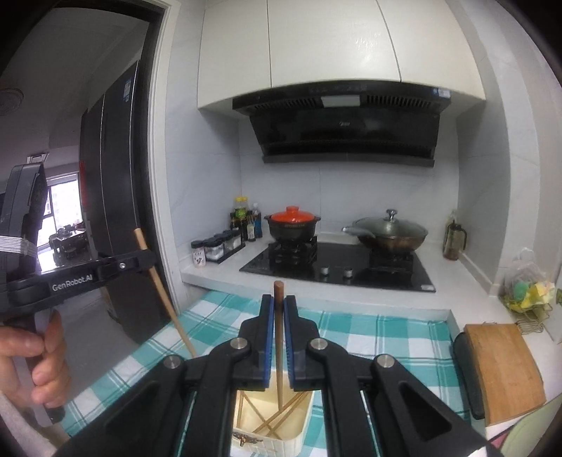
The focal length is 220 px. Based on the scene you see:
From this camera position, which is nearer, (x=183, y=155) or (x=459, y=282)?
(x=459, y=282)

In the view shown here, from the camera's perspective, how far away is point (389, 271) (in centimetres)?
73.5

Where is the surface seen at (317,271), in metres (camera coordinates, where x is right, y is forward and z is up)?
(0.147, 0.791, -0.107)

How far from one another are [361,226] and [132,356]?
2.833ft

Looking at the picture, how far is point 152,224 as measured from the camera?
0.734 m

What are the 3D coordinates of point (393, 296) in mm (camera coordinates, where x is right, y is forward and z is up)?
(365, 595, -167)

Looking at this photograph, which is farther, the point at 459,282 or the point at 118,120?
the point at 118,120

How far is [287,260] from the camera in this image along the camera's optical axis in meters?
0.889

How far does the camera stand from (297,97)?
671 mm

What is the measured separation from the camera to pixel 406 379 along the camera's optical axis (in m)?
0.052

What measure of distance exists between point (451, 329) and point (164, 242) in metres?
1.015

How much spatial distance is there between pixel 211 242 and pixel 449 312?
93.1 cm

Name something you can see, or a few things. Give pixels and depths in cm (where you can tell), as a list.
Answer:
- lidded wok (390, 230): 69.1 cm
- darker brown chopstick (279, 292): 11.9 cm
- orange lid (293, 220): 85.3 cm
- wooden cutting board (502, 366)
- cream container (268, 436)
- black hob (337, 264): 84.1 cm

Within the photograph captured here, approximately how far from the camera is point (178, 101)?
2.262 feet

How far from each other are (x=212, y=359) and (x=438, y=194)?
3.866 feet

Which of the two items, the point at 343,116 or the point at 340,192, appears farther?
the point at 340,192

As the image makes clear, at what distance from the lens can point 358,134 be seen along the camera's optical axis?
2.633 feet

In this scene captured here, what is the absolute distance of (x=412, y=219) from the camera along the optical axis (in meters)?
0.944
